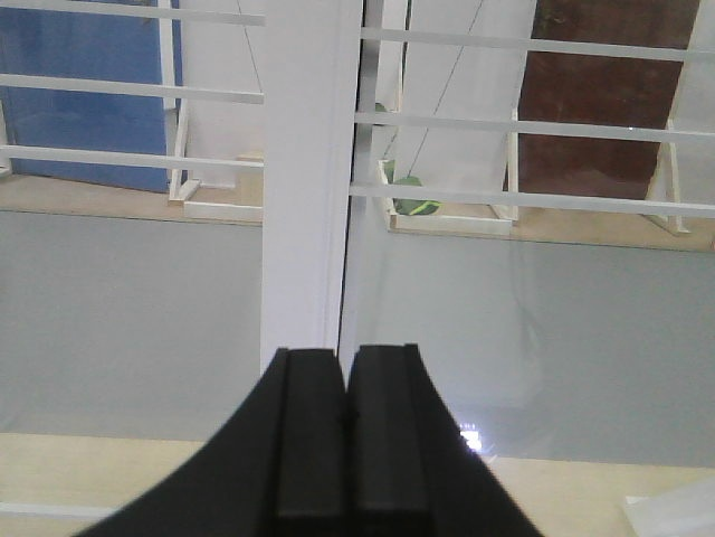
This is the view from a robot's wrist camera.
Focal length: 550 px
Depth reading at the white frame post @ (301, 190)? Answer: 0.488 meters.
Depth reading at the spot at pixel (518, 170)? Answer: 0.490 meters.
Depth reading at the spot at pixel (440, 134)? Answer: 0.481 meters.
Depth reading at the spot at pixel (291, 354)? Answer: 0.112 meters.
